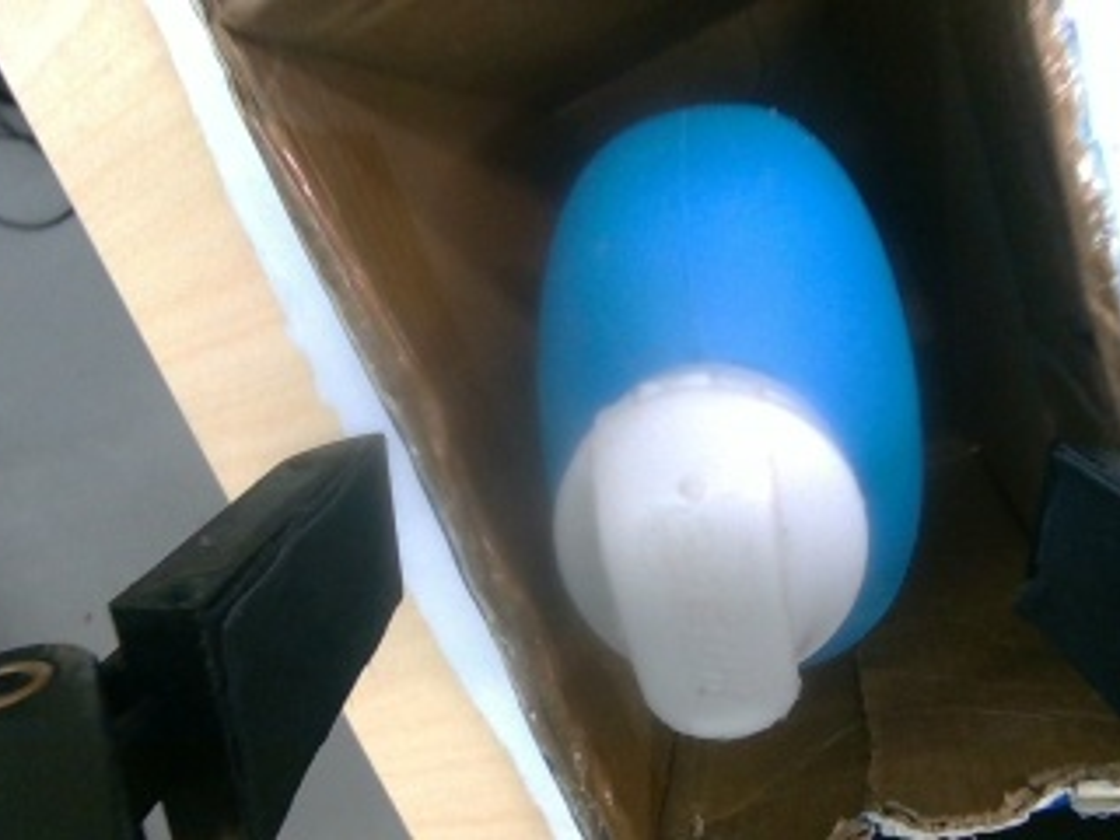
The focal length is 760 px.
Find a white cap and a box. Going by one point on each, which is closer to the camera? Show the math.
White cap: pixel (712, 537), depth ≈ 7.0 cm
Box: pixel (435, 110), depth ≈ 15.4 cm
Compare the depths: 7.0 < 15.4
Closer: white cap
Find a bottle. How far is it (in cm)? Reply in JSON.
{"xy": [733, 425], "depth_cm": 7.4}
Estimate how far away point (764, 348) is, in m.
0.088
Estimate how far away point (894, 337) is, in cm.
9.9
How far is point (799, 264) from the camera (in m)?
0.094
